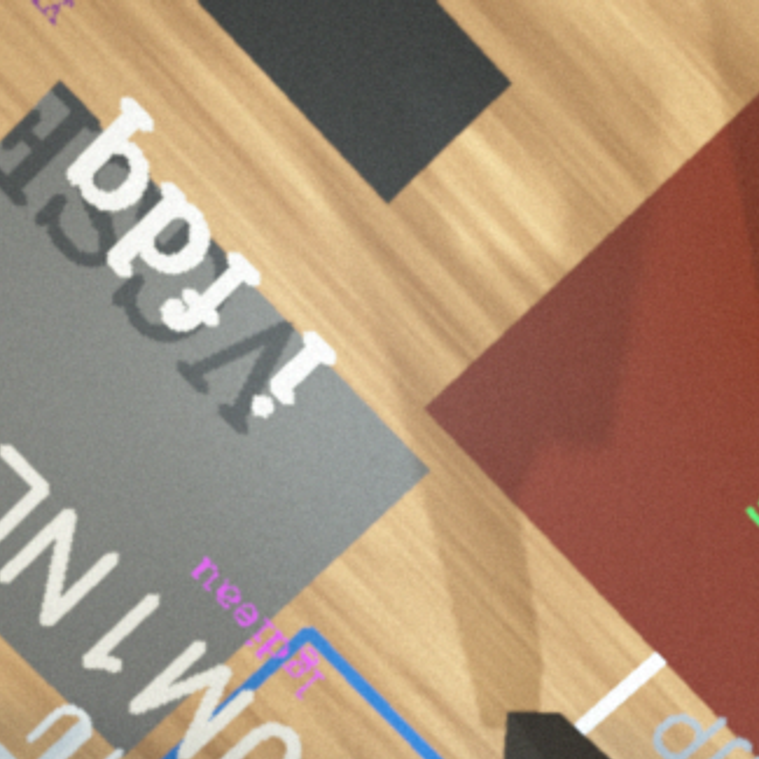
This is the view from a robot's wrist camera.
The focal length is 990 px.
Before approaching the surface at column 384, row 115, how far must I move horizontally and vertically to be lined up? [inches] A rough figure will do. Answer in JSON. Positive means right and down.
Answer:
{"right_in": 1, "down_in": -3}
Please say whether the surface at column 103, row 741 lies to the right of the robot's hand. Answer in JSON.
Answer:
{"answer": false}
